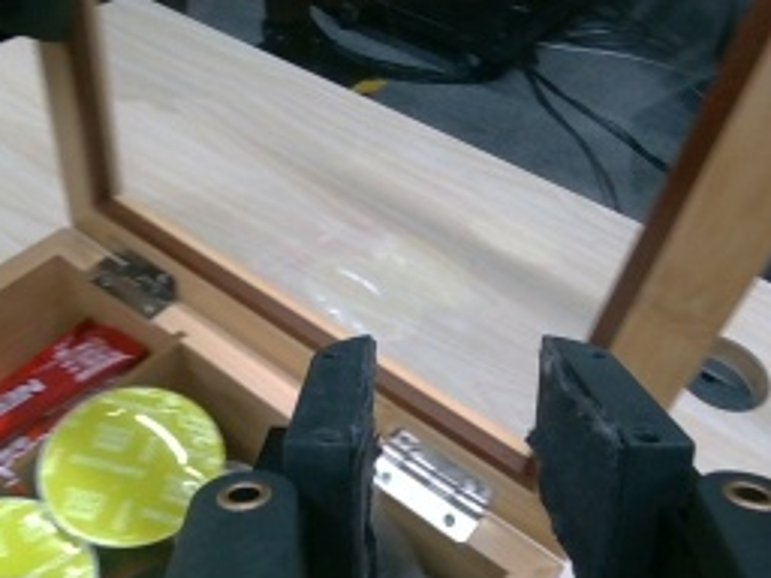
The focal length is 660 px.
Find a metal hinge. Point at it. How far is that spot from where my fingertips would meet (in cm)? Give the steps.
Where the fingertips would meet: pixel (450, 383), depth ≈ 11.2 cm
Metal hinge: pixel (420, 477), depth ≈ 20.4 cm
Forward = object depth - fingertip depth = 20.4 - 11.2 = 9.2 cm
Right of the fingertips ≈ -0.2 cm
Down from the fingertips ≈ 3.4 cm
Straight-line distance = √(forward² + right² + down²) = √(9.2² + (-0.2)² + 3.4²) = 9.8 cm
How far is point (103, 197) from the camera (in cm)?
25.1
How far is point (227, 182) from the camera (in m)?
0.406
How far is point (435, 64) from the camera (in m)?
1.718
